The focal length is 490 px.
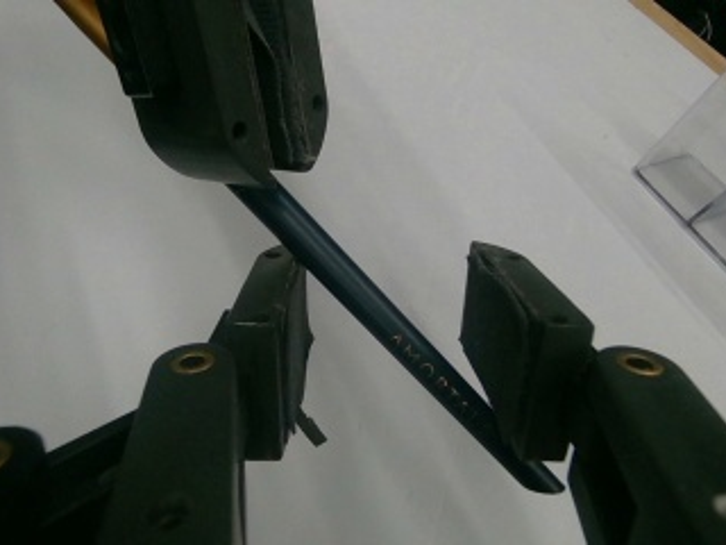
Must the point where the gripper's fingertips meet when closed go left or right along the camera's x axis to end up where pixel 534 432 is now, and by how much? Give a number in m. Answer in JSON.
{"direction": "right", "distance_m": 0.022}

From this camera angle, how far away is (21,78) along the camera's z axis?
0.669 ft

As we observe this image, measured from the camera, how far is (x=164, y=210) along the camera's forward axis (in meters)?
0.186

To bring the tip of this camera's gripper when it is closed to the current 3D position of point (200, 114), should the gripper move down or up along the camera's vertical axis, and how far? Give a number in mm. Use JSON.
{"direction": "up", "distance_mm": 31}

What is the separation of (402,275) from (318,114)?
0.117 meters

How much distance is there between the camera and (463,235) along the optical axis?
219mm

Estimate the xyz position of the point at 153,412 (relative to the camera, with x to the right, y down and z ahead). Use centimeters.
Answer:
(-2.6, 1.7, 6.0)

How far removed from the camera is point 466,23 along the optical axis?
32.9 centimetres

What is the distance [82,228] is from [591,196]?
236 mm

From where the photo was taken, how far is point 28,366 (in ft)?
0.469

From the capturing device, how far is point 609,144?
0.291 metres

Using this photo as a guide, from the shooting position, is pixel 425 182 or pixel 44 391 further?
pixel 425 182

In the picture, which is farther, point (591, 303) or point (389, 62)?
point (389, 62)

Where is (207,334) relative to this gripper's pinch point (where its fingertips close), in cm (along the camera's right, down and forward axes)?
(-5.7, 1.4, 5.0)

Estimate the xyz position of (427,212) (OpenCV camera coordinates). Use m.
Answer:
(0.029, -0.027, 0.221)

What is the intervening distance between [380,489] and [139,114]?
0.123 meters

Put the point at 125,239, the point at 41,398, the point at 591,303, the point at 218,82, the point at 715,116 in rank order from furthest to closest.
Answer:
the point at 715,116 > the point at 591,303 > the point at 125,239 > the point at 41,398 > the point at 218,82

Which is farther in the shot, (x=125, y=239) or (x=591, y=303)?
(x=591, y=303)

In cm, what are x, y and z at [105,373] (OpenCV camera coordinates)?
(-7.8, 3.1, 14.7)

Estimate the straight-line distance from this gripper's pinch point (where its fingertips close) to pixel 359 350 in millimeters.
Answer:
66

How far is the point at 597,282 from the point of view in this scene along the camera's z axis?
224mm

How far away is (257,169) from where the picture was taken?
0.266ft

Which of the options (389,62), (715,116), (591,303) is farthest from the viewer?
(389,62)

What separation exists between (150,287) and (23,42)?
0.144 meters

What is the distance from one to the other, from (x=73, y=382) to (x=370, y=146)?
0.159 meters

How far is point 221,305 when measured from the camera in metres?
0.170
